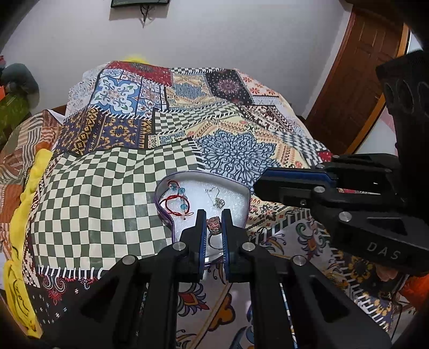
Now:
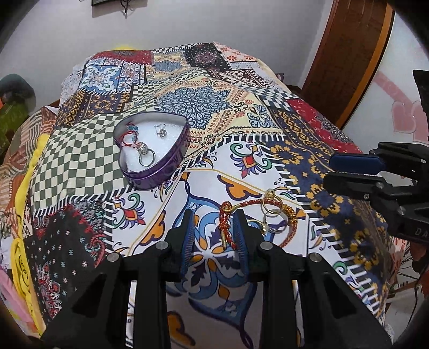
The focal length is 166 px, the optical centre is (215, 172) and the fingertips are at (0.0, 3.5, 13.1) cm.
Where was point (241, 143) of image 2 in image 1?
[304, 222]
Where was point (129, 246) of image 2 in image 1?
[195, 333]
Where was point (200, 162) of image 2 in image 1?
[266, 243]
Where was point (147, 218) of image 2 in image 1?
[210, 302]
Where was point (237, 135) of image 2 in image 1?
[299, 212]
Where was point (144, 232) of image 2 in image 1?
[210, 317]
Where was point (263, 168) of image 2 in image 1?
[320, 248]
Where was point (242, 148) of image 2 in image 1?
[305, 229]
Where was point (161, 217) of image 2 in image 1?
[226, 301]
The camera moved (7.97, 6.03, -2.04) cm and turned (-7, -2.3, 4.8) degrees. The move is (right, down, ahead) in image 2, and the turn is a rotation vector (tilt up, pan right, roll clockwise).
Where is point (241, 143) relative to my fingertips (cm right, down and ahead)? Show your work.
Same point in image 1: (304, 222)
Lens distortion: too large to triangulate
Estimated depth ≈ 18.1 cm
Right of the camera ≈ 3.0 cm
Down from the camera ≈ -3.3 cm
From the fingertips = (right, down, depth) - fingertips = (3.0, -3.3, 18.1) - (0.0, 3.5, 13.1) = (3.0, -6.8, 5.0) cm
If I closed now, would that point be between the fingertips? no
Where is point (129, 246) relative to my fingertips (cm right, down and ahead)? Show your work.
Same point in image 1: (195, 333)
Lens distortion: too large to triangulate
Estimated depth ≈ 13.1 cm
Right of the camera ≈ -8.2 cm
Down from the camera ≈ 7.0 cm
From the fingertips = (right, down, depth) - fingertips = (-8.2, 7.0, 13.1) - (0.0, 3.5, 13.1) = (-8.2, 3.5, 0.0) cm
If I closed now, would that point be between the fingertips? no
